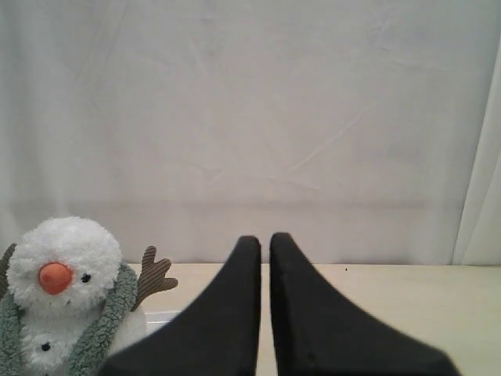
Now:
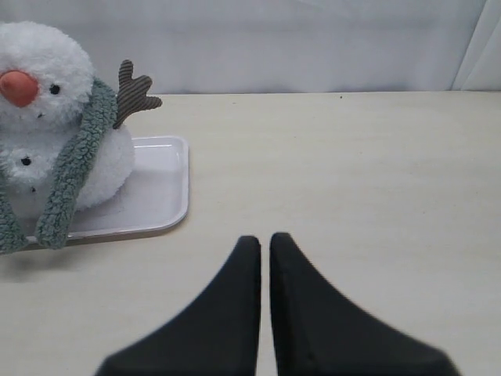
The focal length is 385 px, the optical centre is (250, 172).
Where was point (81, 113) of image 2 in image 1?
[104, 298]
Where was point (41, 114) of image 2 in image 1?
[69, 301]
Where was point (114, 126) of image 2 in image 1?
[132, 309]
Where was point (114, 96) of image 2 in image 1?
[136, 280]
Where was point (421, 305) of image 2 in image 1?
out of view
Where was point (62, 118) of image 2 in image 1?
[87, 304]
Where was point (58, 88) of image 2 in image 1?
[89, 277]
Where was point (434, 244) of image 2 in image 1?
out of view
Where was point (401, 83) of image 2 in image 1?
[402, 257]
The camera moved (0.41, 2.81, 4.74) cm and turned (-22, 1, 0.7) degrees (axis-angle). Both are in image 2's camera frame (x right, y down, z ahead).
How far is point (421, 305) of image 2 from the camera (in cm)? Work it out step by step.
In image 1: out of view, so can't triangulate
Depth: about 32.1 cm
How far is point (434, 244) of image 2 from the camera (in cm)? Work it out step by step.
In image 1: out of view, so can't triangulate
Depth: about 38.0 cm
